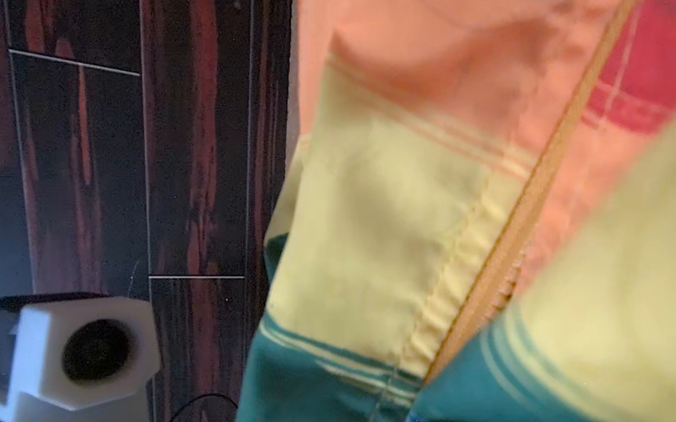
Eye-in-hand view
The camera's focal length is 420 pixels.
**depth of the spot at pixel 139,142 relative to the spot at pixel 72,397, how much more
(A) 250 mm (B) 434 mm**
B

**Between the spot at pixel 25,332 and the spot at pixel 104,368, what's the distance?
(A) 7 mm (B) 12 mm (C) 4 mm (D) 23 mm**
D

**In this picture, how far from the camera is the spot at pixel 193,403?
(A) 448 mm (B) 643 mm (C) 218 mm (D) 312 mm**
B

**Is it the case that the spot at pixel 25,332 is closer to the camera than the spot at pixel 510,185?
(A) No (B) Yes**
A

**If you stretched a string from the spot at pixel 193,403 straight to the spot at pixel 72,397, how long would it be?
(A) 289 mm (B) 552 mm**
B

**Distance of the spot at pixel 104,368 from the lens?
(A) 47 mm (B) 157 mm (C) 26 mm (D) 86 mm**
B

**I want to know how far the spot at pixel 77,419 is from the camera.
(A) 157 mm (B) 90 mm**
A

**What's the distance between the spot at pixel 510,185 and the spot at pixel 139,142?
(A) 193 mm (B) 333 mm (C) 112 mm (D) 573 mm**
D

